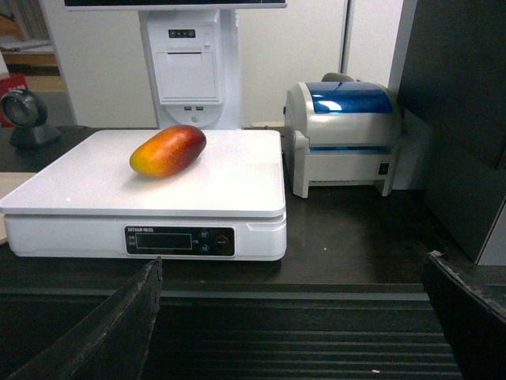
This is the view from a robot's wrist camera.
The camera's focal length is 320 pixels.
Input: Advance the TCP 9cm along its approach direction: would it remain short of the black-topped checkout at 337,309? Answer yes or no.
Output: yes
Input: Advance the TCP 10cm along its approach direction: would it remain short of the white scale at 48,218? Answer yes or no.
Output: yes
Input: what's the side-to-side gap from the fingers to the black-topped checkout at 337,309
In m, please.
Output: right 0.087m
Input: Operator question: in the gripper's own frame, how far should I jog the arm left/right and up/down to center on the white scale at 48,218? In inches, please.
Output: left 10.6in, down 5.7in
